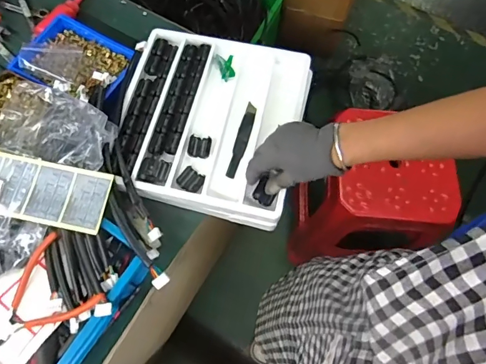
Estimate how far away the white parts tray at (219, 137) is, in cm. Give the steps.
Opposite edges: (227, 40), (190, 210)
Physical span ≈ 28.9 cm
Span in pixels = √((227 - 190)² + (210 - 40)²) = 174 px
Focal length ≈ 400 px
Depth = focal length × physical span / span in pixels = 400 × 28.9 / 174 = 66.4 cm
